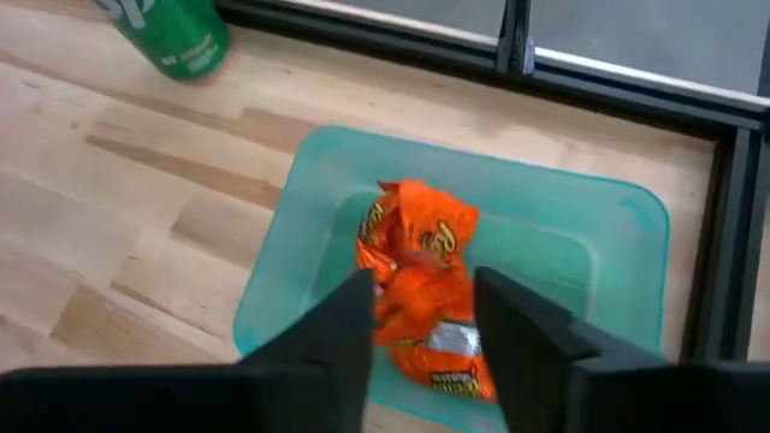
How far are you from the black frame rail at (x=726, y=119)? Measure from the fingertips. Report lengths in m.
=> 0.251
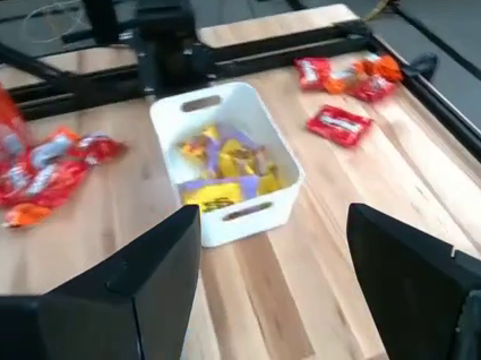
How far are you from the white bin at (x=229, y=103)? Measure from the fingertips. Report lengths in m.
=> 0.420
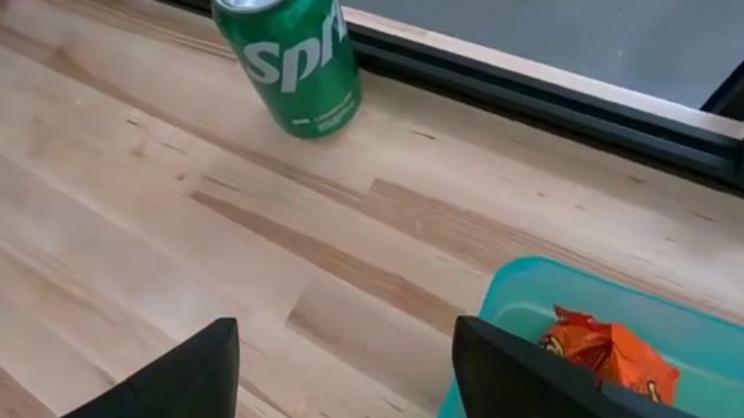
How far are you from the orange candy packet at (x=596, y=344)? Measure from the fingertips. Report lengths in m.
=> 0.183
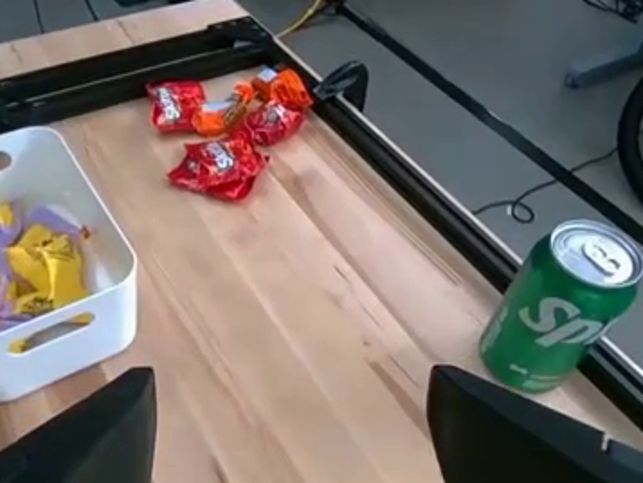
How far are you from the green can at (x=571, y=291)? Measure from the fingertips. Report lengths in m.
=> 0.299
